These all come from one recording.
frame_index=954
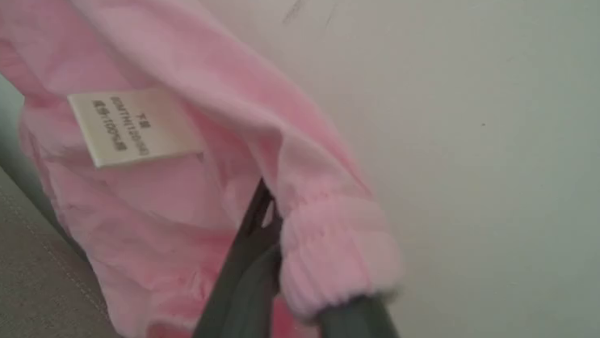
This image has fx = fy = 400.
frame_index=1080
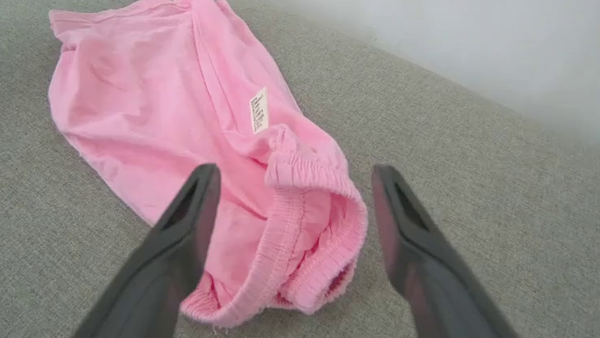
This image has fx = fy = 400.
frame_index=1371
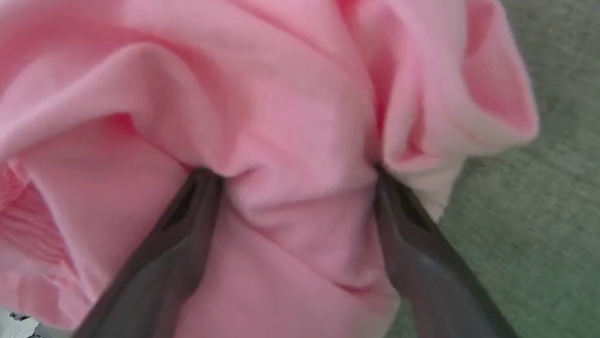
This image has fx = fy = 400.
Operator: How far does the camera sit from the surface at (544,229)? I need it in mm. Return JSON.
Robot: {"estimate_mm": 89}
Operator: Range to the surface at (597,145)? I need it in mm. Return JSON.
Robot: {"estimate_mm": 81}
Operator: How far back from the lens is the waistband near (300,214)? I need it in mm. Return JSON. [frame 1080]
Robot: {"estimate_mm": 214}
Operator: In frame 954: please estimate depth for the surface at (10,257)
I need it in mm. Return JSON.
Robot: {"estimate_mm": 327}
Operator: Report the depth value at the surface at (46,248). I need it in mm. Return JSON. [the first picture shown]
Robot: {"estimate_mm": 351}
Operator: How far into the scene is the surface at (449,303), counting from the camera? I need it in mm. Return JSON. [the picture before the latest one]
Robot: {"estimate_mm": 71}
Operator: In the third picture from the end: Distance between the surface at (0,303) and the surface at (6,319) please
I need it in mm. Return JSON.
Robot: {"estimate_mm": 14}
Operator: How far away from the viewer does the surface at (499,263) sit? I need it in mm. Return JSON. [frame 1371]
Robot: {"estimate_mm": 94}
